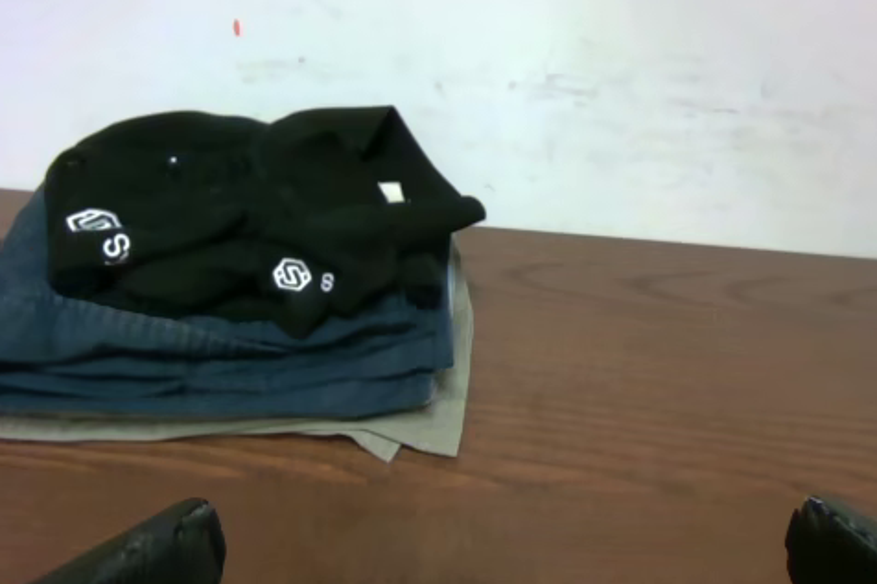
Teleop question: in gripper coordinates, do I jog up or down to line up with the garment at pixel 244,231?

Down.

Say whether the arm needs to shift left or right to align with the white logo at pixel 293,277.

Left.

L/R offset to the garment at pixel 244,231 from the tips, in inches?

5.4 in left.

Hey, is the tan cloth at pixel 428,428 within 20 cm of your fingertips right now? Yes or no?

No.

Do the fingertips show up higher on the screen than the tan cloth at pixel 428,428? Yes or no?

No.

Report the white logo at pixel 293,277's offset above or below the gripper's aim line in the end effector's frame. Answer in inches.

1.8 in down.

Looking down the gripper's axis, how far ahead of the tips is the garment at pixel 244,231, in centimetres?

Roughly 22.7 cm.

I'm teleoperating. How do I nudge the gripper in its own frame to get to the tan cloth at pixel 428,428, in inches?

1.8 in left, 5.3 in down and 8.2 in forward.

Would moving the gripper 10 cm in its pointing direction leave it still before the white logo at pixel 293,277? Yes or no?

Yes.

